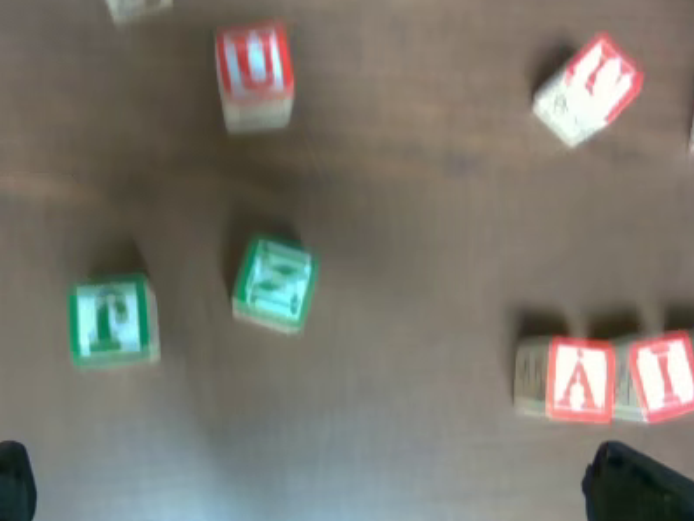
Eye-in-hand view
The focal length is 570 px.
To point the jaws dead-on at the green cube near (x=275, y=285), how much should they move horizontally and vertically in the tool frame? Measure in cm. left 1.1 / down 3.2
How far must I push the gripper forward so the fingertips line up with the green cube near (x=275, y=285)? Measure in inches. 5.2
